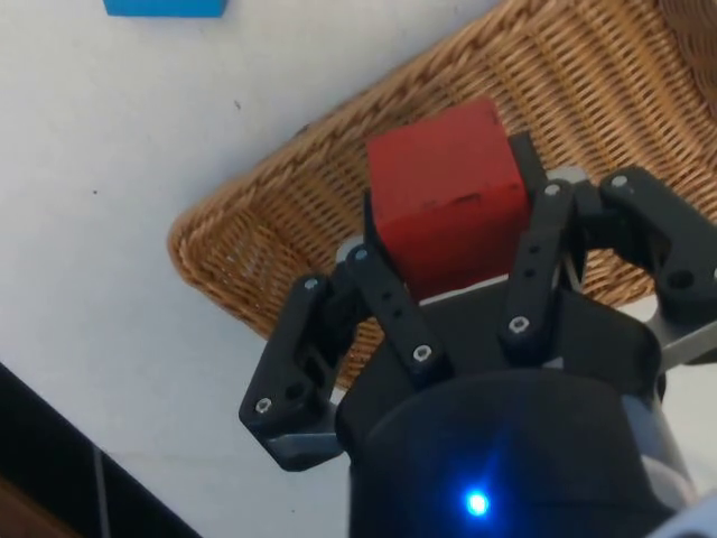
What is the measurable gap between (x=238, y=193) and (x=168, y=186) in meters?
0.100

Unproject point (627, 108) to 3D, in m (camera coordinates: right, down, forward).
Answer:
(0.140, -0.091, 0.360)

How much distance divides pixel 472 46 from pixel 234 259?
0.605 ft

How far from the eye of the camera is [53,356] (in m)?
0.539

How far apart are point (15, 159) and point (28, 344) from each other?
0.178 meters

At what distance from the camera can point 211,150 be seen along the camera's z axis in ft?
1.307

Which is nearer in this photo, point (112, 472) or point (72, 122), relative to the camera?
point (72, 122)

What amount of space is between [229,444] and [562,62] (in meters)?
0.435

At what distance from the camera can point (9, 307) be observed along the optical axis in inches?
19.69

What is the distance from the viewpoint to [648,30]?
0.333m

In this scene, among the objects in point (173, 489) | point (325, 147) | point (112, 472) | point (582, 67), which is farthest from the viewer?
point (112, 472)

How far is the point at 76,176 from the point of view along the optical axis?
1.364ft

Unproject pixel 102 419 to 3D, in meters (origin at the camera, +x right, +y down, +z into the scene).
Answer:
(-0.224, 0.120, 0.596)

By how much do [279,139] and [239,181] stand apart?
0.212 ft

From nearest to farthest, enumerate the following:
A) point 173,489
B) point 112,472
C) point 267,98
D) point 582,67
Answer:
point 582,67 → point 267,98 → point 173,489 → point 112,472

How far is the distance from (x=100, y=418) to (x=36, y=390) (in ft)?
0.189

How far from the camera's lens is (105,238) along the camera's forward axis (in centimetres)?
44.9

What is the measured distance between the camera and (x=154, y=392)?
0.566 meters

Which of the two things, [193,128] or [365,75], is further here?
[193,128]

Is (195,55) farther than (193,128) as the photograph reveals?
No

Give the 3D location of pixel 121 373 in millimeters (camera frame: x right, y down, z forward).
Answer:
(-192, 74, 550)

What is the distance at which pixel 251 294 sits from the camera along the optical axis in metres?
0.402

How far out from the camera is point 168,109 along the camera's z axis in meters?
0.381
